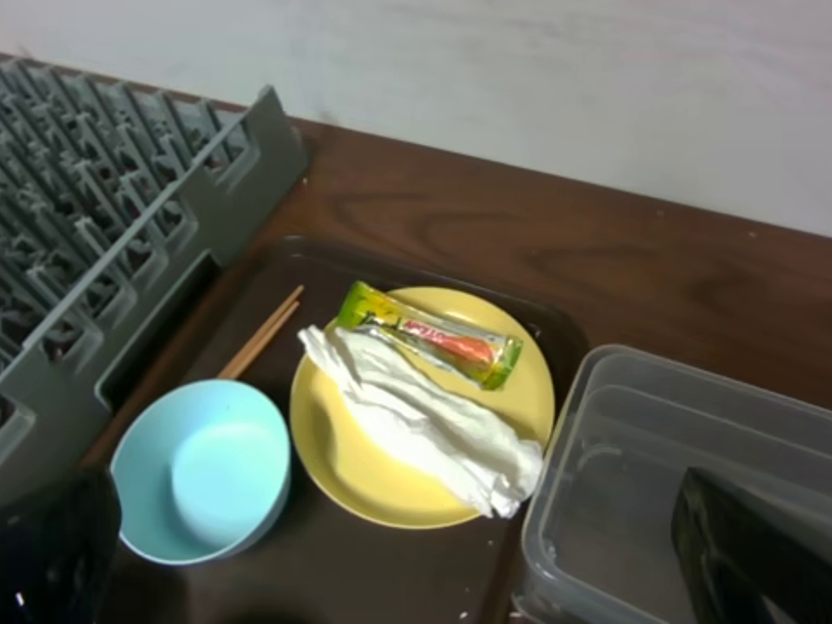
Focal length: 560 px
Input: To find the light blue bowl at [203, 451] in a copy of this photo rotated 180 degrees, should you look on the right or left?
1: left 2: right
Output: 2
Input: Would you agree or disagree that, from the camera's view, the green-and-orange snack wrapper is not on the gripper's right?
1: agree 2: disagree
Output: 2
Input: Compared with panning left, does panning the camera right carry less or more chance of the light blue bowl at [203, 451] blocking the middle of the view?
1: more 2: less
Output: 2
